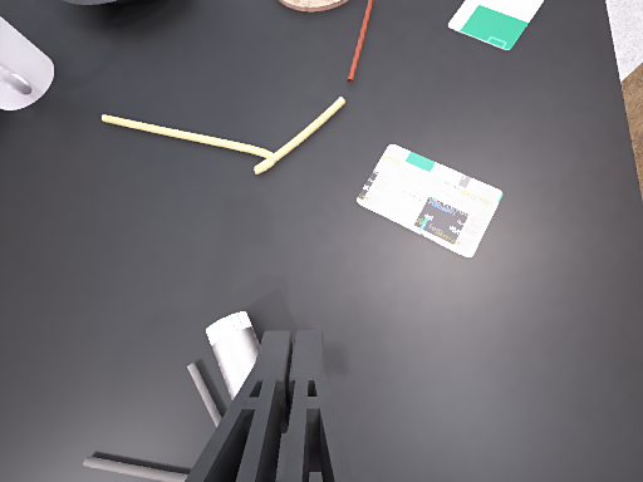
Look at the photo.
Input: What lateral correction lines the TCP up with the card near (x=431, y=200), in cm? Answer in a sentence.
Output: Laterally, the card near (x=431, y=200) lies away from the gripper tips by 8.6cm to the right.
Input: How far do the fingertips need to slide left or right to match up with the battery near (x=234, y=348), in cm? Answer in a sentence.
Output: For the fingers to line up with the battery near (x=234, y=348), the hand should shift 4.2cm to the left.
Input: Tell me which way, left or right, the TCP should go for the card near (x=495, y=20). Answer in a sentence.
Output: To bring the tool in line with the card near (x=495, y=20), nudge it right.
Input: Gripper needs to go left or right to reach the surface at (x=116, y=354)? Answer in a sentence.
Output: To bring the tool in line with the surface at (x=116, y=354), nudge it left.
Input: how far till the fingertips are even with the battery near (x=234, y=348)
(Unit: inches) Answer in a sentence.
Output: Projected onto the approach axis, the distance from the fingertips to the battery near (x=234, y=348) comes to 2.4in.
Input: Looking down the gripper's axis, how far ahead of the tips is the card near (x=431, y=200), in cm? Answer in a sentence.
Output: Along the tool axis, the card near (x=431, y=200) sits beyond the tool tip by 12.4cm.
